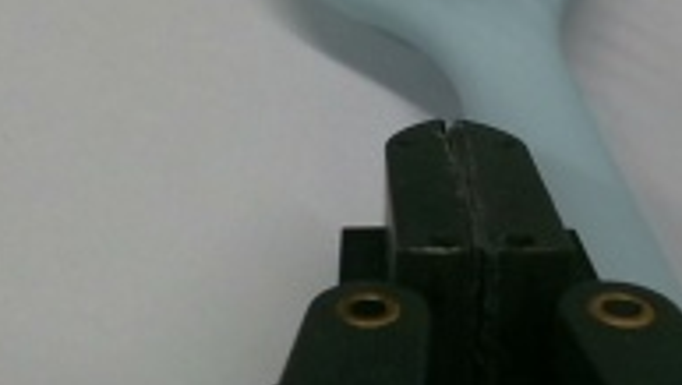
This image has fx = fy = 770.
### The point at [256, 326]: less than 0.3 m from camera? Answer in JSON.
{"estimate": true}

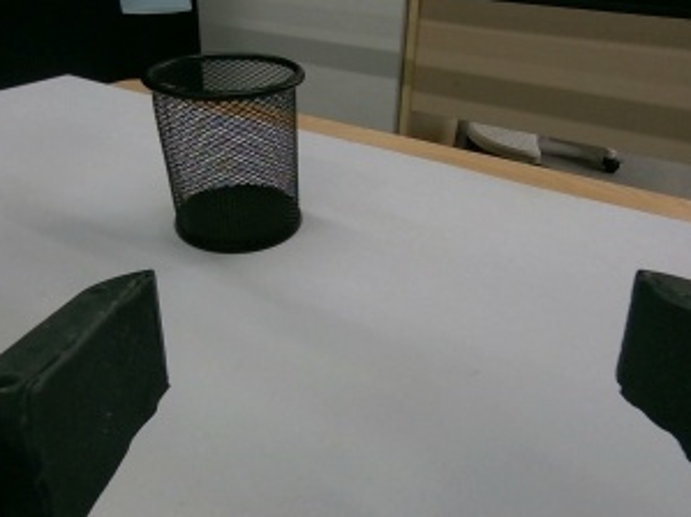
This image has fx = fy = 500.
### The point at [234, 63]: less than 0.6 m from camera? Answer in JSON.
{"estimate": true}

